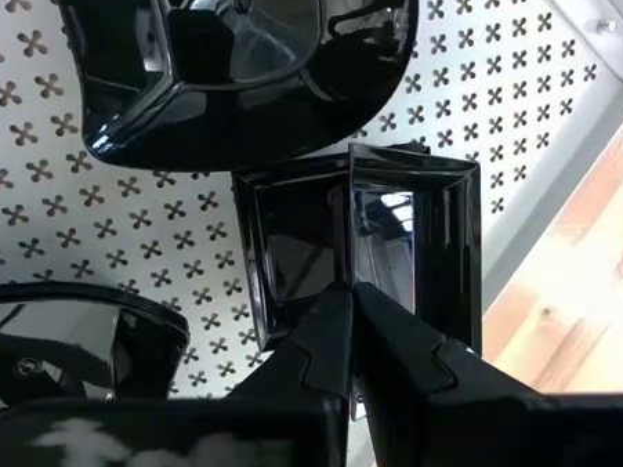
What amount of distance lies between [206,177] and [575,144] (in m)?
0.15

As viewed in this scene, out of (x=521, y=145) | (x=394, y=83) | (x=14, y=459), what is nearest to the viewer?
(x=14, y=459)

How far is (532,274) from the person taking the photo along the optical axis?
209 millimetres

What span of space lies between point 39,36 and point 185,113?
4.6 cm

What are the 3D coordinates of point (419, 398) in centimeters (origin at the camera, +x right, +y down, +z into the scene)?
(1.5, 2.3, 6.3)

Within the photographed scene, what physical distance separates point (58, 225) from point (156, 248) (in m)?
0.03

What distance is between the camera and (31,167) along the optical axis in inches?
5.31

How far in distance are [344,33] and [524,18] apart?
7.9 centimetres

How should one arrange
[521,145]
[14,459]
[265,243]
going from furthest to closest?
1. [521,145]
2. [265,243]
3. [14,459]

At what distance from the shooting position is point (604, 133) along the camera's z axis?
0.612 ft

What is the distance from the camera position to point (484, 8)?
157 mm

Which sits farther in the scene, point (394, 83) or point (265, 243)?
point (265, 243)

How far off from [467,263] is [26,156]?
0.437 ft

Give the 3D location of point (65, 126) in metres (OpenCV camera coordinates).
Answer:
(-0.073, -0.032, 0.133)

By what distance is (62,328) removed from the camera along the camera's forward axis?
0.488 feet

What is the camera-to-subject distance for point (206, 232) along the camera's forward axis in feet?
0.51

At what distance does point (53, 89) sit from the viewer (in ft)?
0.42

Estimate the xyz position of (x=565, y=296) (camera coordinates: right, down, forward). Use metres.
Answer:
(0.127, 0.031, 0.221)

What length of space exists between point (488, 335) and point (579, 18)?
0.459 feet

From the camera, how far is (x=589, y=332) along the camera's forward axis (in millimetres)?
235

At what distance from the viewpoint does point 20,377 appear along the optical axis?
149mm

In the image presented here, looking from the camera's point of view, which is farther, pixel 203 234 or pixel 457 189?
pixel 203 234

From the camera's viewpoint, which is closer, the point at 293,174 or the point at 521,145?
the point at 293,174
